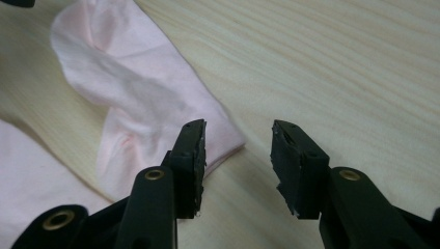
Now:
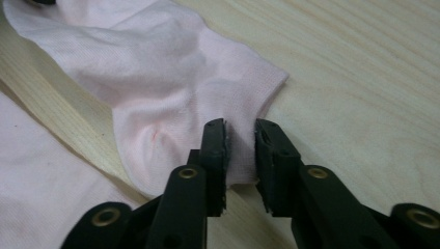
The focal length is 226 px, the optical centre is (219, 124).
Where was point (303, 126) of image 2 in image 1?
hidden
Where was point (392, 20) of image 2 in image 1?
[358, 57]
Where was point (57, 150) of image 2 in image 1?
[76, 186]
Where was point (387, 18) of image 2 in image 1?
[354, 55]
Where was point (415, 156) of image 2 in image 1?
[384, 177]
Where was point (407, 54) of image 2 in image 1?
[372, 86]
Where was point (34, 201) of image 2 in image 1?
hidden
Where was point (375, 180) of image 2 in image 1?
hidden
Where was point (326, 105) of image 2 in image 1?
hidden
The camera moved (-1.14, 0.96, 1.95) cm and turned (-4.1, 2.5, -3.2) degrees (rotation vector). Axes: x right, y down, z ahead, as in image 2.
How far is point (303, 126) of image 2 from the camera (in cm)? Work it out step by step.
Match in image 1: hidden, so can't triangulate
Estimated depth ≈ 11.4 cm
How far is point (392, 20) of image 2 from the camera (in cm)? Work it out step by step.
Match in image 1: (358, 57)
Lens distortion: small
Without the rotation = (358, 57) rotated by (4.1, -2.5, 3.2) degrees = (352, 49)
Parallax in x = 352 − 392 = -40 px
Pixels from centre = 352 − 219 = 133 px
Depth = (focal length × move right − pixels from centre × move ahead) ÷ parallax = (226 × (-1.14) − 133 × 1.95) ÷ (-40) = (-257.64 − 259.35) ÷ (-40) = -516.99 ÷ (-40) = 12.9 cm
